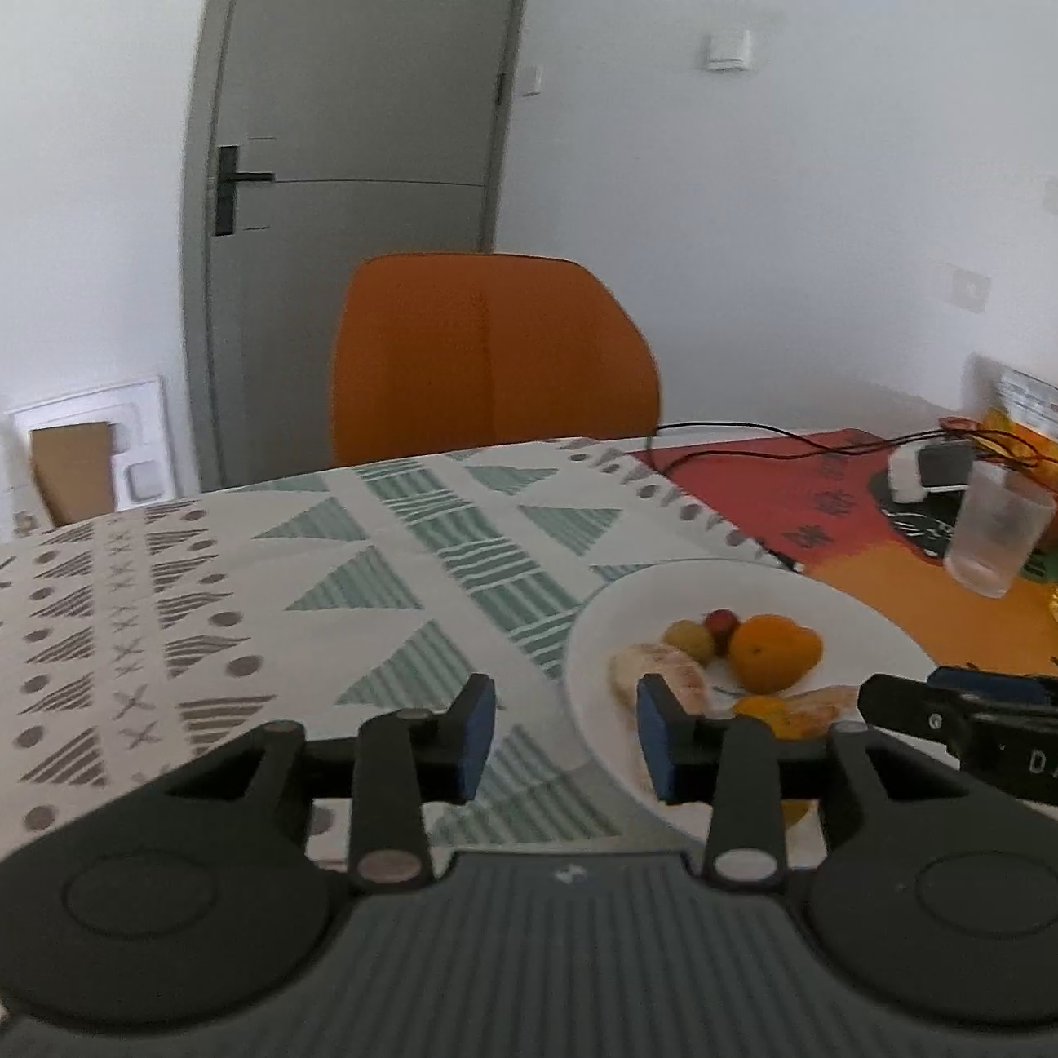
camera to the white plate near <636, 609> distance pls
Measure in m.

0.320

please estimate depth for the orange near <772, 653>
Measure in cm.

29.2

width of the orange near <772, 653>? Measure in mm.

43

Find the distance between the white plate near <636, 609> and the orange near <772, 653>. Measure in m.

0.075

